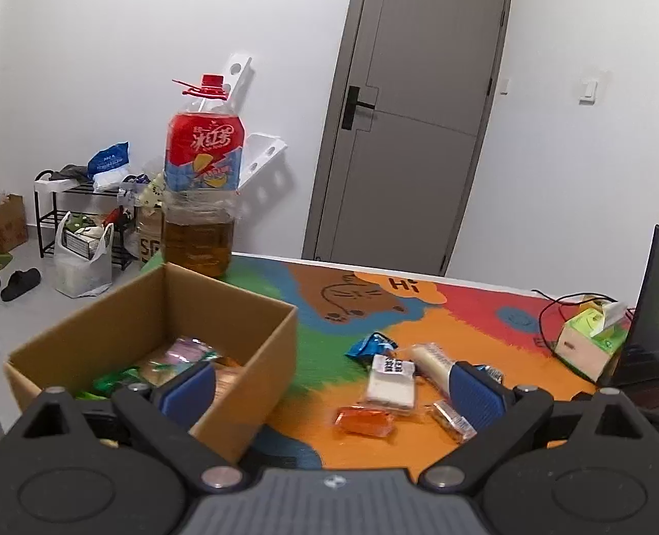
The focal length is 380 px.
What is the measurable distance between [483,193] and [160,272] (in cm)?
185.8

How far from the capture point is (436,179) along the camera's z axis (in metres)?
2.024

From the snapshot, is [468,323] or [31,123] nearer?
[468,323]

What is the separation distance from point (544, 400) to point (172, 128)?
1.670 ft

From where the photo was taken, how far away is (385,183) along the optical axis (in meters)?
2.020

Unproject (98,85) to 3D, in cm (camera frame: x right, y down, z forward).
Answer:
(-127.8, -101.5, 164.7)

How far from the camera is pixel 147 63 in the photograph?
1.641m

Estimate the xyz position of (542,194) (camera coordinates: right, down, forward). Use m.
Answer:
(0.879, -0.305, 1.385)

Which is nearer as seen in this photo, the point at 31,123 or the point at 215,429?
the point at 215,429

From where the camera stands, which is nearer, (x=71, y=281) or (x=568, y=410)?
(x=568, y=410)

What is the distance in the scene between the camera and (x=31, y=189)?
1.839 meters

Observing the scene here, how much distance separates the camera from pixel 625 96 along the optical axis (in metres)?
0.880

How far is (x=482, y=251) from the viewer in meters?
1.847

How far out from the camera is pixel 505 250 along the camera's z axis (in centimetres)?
163.5

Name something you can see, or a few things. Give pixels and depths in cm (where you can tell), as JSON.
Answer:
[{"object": "bottle", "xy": [203, 173], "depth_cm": 48.1}, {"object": "cardboard box", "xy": [255, 343]}]

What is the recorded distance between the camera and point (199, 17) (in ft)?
5.154

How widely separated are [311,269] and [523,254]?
1205mm

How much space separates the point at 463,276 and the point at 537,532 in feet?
6.869
